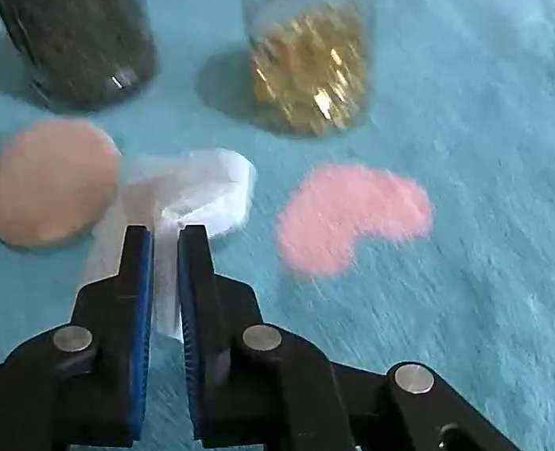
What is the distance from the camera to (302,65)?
0.144 metres

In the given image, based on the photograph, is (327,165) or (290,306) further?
(327,165)

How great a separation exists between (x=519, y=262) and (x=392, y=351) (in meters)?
0.047

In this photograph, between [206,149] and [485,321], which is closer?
[485,321]

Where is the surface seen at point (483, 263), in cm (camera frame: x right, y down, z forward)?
(6.1, 1.4, 13.6)

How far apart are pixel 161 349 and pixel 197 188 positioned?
0.158 ft

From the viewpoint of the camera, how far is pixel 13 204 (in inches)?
5.81

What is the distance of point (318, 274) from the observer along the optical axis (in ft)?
0.456

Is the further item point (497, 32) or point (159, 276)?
point (497, 32)

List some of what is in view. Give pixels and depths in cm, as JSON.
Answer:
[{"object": "white tissue", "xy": [205, 194], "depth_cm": 14.3}, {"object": "beige round sponge", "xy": [50, 194], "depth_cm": 14.7}]

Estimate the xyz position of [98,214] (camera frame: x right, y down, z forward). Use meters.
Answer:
(-0.056, -0.003, 0.148)

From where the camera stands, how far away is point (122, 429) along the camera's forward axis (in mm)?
69

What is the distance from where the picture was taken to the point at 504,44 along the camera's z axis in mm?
186

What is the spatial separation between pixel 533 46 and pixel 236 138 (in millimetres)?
137

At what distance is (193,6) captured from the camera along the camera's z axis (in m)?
0.218

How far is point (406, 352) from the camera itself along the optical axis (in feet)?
0.408

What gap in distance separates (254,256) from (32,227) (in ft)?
0.233

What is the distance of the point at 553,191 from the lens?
0.146 m
